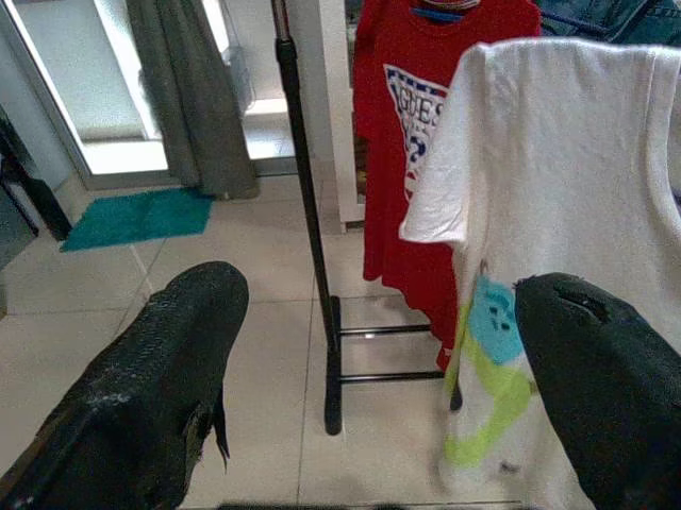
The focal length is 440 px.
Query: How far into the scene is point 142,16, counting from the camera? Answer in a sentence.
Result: Point 142,16 appears at a camera distance of 119.6 centimeters.
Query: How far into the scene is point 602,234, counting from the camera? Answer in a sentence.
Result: Point 602,234 appears at a camera distance of 36.3 centimeters.
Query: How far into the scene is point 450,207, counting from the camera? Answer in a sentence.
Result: Point 450,207 appears at a camera distance of 47.2 centimeters.
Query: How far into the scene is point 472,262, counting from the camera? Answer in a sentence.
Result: Point 472,262 appears at a camera distance of 48.8 centimeters.
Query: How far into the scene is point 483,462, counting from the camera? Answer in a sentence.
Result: Point 483,462 appears at a camera distance of 61.0 centimeters.
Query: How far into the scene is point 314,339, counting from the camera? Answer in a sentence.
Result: Point 314,339 appears at a camera distance of 111.1 centimeters.
